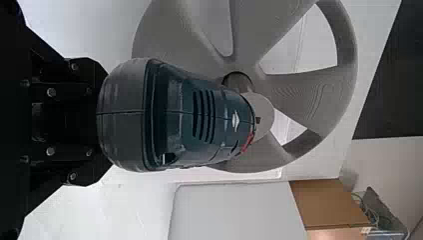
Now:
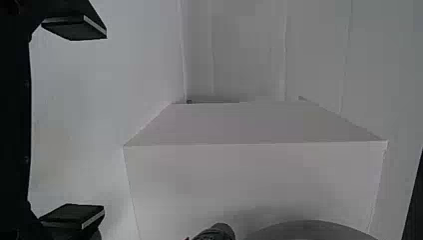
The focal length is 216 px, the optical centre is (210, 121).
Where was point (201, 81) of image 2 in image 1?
out of view
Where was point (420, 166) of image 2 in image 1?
[386, 46]
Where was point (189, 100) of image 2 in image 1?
out of view
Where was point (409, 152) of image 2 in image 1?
[378, 28]
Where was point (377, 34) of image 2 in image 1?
out of view
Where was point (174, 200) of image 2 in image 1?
out of view
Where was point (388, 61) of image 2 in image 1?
out of view
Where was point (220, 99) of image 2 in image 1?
out of view
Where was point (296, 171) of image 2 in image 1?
out of view
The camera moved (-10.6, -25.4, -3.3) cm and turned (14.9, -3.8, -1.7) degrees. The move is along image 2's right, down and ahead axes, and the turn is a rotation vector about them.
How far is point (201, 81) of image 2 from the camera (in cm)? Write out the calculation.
Match in image 1: out of view, so can't triangulate
Estimated depth ~ 87.3 cm
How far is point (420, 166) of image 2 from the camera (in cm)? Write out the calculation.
Match in image 1: (386, 46)
Lens distortion: small
Corrected for the turn = (386, 46) rotated by (-14.9, 3.8, 1.7) degrees = (402, 108)
Disparity in y = 108 - 166 = -58 px
Pixels from centre = 108 - 121 = -13 px
Depth = (focal length * move down - pixels from centre * move ahead) / disparity = (216 * (-25.4) - (-13) * (-3.3)) / (-58) = (-5486.4 - 42.9) / (-58) = -5529.3 / (-58) = 95.3 cm
